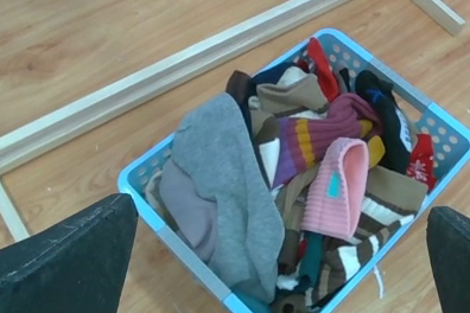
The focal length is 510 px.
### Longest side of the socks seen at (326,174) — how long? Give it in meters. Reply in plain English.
The real-world length of the socks seen at (326,174) comes to approximately 0.077 meters.

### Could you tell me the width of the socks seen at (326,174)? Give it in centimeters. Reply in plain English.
The width across the socks seen at (326,174) works out to 4.4 centimeters.

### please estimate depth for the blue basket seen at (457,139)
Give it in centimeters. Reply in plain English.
From where the picture was taken, the blue basket seen at (457,139) is about 52.3 centimeters away.

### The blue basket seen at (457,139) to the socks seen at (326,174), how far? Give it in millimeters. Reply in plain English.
From the blue basket seen at (457,139) to the socks seen at (326,174) it is 185 millimeters.

